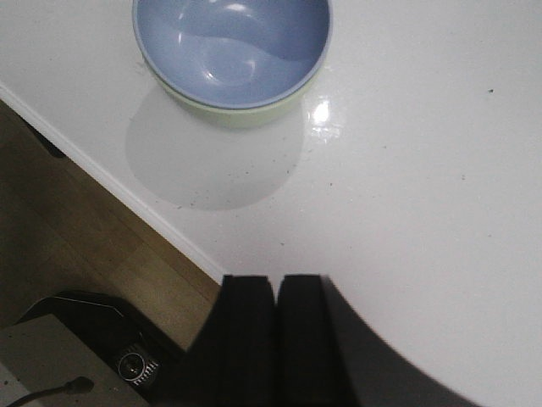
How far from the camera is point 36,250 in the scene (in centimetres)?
109.2

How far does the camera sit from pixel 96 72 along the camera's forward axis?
13.91 inches

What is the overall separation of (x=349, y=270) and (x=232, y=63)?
195 mm

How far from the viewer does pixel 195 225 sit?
30.8cm

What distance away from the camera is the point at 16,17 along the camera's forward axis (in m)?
0.37

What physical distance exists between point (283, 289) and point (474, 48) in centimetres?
36.6

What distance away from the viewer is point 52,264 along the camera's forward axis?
42.53 inches

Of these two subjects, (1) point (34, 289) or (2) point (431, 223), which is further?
(1) point (34, 289)

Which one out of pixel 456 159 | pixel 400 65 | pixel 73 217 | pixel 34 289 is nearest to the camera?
pixel 456 159

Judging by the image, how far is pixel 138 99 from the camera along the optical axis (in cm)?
34.5

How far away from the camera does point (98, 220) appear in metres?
1.13

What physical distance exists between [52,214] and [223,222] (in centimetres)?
98.6

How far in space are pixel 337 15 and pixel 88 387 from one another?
2.240ft

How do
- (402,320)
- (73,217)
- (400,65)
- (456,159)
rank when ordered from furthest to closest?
(73,217) > (400,65) > (456,159) > (402,320)

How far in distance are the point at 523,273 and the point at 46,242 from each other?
1107mm

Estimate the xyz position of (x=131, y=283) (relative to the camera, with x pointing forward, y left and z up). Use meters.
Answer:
(1.069, 0.348, -0.229)

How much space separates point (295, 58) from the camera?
0.33m

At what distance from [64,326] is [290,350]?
0.89m

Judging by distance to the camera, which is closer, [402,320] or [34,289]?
[402,320]

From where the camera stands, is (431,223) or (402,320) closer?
(402,320)

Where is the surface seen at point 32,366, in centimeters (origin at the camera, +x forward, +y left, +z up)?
(66.2, 37.1, -27.2)

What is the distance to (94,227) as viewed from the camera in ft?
3.68

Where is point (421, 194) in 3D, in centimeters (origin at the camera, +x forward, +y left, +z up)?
(32.6, -11.9, -0.1)
